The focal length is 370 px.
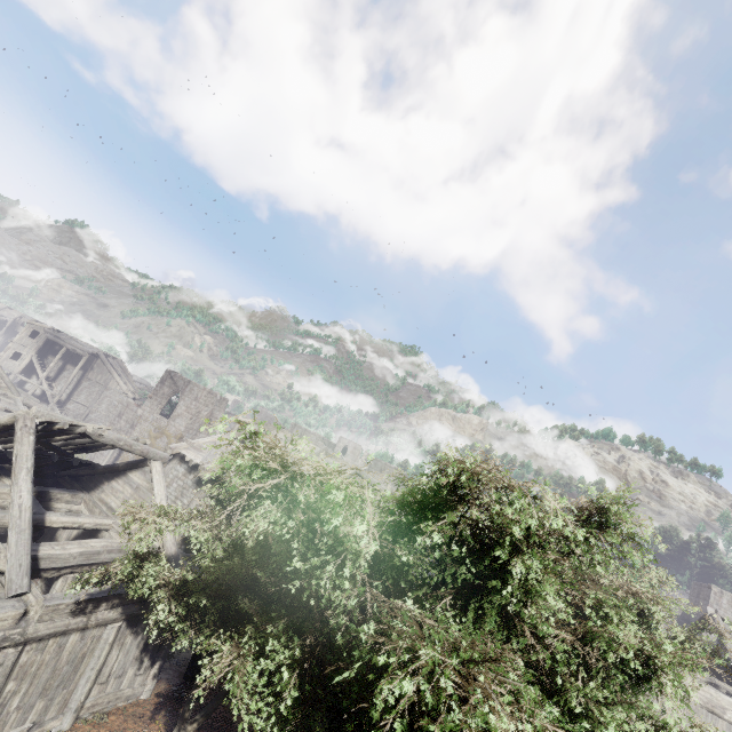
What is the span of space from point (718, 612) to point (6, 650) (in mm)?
28901

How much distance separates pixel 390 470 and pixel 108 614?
1707 inches

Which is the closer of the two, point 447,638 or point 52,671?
point 447,638

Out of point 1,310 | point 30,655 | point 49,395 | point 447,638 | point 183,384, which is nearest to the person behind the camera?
point 447,638

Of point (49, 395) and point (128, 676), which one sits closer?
point (128, 676)

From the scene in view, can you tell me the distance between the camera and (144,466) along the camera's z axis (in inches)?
586

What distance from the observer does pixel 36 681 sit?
864 centimetres

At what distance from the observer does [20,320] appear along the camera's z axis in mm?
66688

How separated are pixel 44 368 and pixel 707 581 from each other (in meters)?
103

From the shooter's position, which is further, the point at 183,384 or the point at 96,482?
the point at 183,384

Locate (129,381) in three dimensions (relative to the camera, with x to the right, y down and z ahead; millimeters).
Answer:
(-30955, 2024, 47969)

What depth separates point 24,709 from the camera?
338 inches

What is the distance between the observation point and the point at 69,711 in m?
9.49

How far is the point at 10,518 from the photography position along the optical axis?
30.3 feet

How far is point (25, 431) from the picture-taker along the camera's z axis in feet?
35.2

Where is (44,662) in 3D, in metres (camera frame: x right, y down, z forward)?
(-7.67, 7.07, 8.72)

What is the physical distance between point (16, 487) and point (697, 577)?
9170 cm

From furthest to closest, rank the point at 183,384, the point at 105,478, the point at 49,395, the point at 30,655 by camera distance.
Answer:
the point at 49,395 → the point at 183,384 → the point at 105,478 → the point at 30,655

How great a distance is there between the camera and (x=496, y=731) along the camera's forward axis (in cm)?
287

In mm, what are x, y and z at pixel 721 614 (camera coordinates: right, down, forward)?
(18209, 12755, 18766)

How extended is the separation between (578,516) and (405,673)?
129 inches

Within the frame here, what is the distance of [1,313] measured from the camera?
63844mm

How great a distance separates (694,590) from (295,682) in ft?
178
